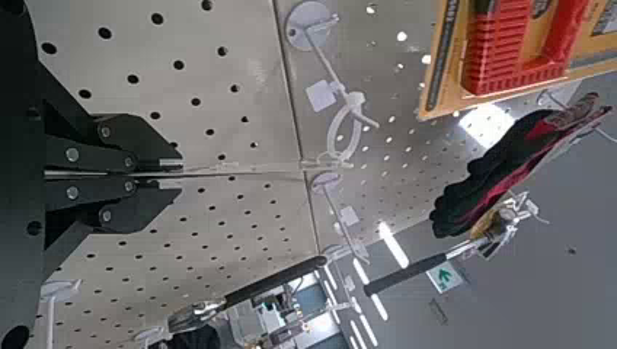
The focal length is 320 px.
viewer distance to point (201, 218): 12 in
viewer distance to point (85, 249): 11 in
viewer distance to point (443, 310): 108 in
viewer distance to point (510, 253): 79 in
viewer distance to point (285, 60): 9 in
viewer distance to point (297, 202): 14 in
